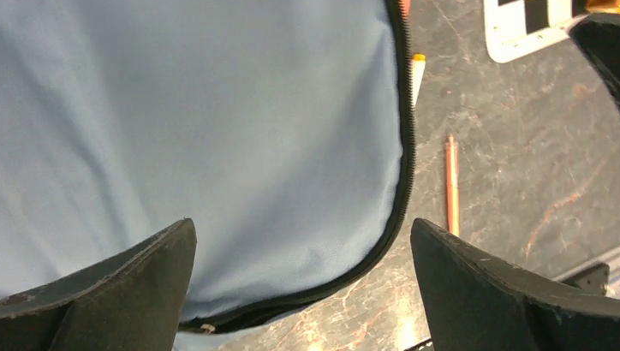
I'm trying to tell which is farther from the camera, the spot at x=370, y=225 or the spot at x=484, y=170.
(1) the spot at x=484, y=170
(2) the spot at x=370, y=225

(1)

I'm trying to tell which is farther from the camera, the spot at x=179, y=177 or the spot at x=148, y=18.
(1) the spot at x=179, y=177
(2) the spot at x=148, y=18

(1)

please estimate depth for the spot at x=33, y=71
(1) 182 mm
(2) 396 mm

(1)

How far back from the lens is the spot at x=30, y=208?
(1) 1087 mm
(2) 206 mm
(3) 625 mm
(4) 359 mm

(2)

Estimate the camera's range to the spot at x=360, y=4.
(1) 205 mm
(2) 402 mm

(1)

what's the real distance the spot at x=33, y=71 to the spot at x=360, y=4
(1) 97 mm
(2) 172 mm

(2)

